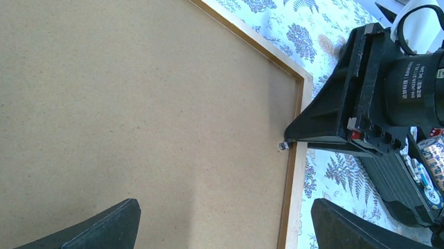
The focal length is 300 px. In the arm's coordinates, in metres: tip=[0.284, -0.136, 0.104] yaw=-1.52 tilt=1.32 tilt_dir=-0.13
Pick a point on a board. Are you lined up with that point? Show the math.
Board: pixel (109, 100)
Going straight down, the gripper lands at: (156, 228)
Error right in the image ≈ -0.048 m
Error up in the image ≈ 0.095 m
Image right, in the arm's axes = (cos(yaw), sin(yaw)) = (cos(-1.52), sin(-1.52)) = (0.051, -0.999)
Image up, in the arm's axes = (-sin(yaw), cos(yaw)) = (0.999, 0.051)
Move = error right × image right + error up × image up = -0.048 × (0.051, -0.999) + 0.095 × (0.999, 0.051) = (0.092, 0.053) m
Goal = tip + move = (0.284, -0.136) + (0.092, 0.053) = (0.376, -0.083) m
Distance to move = √(0.092² + 0.053²) = 0.106 m
Lined up (within 0.02 m)? 0.106 ≥ 0.02, so no
